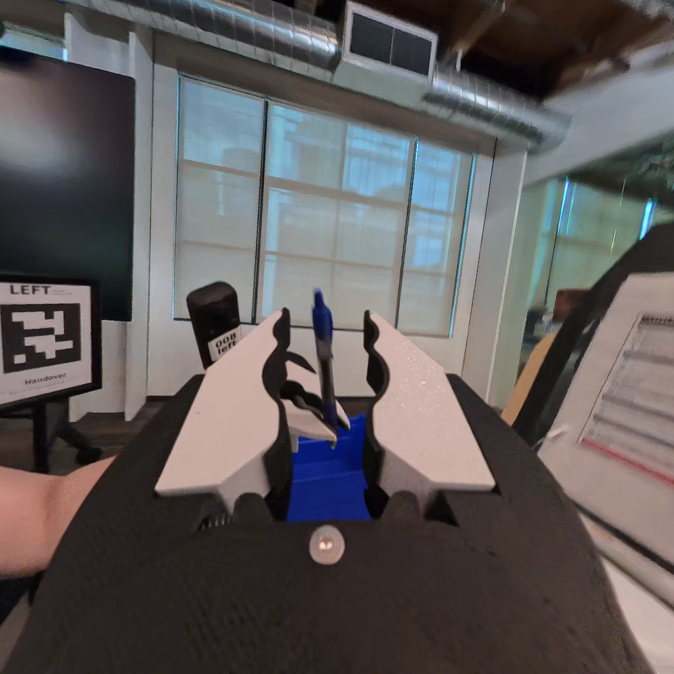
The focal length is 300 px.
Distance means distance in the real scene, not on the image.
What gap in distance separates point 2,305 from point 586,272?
17.588 ft

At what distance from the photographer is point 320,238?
3.013 meters

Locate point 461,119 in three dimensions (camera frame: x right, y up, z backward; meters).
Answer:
(1.045, 1.828, -2.539)

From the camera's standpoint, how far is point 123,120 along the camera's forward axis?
1.168 meters

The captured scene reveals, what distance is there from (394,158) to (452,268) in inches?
53.15

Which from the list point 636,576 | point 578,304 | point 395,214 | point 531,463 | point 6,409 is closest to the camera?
point 531,463

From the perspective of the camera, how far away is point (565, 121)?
267.5 centimetres

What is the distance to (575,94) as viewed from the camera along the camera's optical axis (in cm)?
267.6

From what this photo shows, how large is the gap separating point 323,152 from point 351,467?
3063 mm

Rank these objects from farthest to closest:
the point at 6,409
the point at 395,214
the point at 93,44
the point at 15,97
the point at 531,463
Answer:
the point at 395,214
the point at 93,44
the point at 15,97
the point at 6,409
the point at 531,463

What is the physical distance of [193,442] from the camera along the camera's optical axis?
0.234ft

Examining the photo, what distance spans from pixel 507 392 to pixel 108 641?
3972 millimetres

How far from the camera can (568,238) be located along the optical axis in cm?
390.2

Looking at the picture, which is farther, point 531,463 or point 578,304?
point 578,304

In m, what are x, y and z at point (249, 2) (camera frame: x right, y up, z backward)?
(-0.544, 2.082, -1.852)

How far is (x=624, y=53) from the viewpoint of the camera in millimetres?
2343

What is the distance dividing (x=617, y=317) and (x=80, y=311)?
1074 millimetres

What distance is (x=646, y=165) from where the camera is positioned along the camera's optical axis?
3.139 meters

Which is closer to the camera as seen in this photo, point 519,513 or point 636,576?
point 519,513

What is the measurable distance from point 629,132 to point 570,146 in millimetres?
461

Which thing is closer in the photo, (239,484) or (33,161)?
(239,484)

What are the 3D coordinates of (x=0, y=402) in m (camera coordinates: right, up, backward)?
(-0.722, -0.141, -0.631)

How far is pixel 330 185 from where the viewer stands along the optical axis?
2968mm
